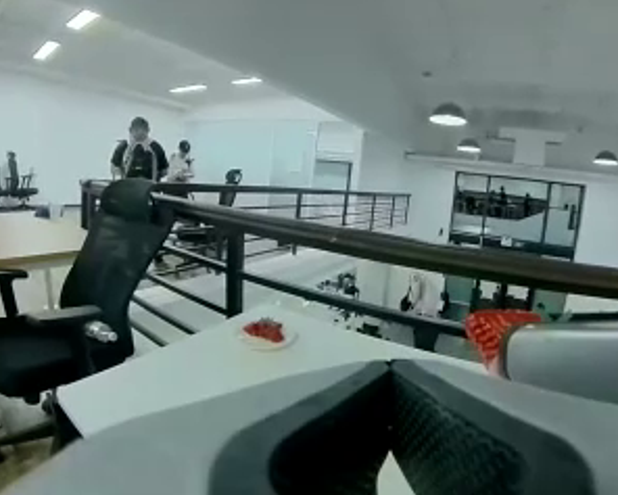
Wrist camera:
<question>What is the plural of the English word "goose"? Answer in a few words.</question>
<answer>The plural is "geese".</answer>
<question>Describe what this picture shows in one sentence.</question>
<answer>A white-walled indoor space with a dark railing is seen past a gripper, with a black office chair on the left, a small plate of red items on a white table, and people standing in the background.</answer>
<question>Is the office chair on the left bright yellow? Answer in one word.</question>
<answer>No</answer>
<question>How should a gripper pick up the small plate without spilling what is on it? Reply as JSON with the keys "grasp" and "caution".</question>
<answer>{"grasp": "Pinch the plate gently by its rim and lift slowly", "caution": "Keep it level so the contents do not slide off"}</answer>
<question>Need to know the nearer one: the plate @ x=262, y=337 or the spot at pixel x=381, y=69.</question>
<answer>plate @ x=262, y=337</answer>
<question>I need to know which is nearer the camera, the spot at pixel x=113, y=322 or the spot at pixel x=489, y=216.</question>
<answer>spot at pixel x=113, y=322</answer>
